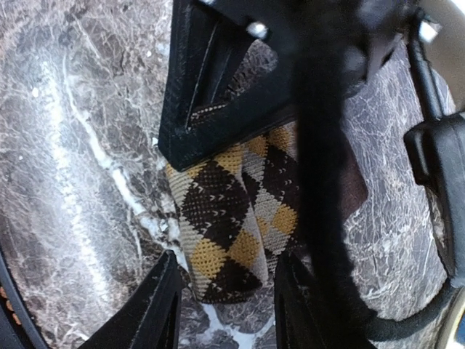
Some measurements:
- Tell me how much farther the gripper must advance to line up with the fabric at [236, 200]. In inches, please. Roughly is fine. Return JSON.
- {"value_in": 1}
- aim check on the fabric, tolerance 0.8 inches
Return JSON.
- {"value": true}
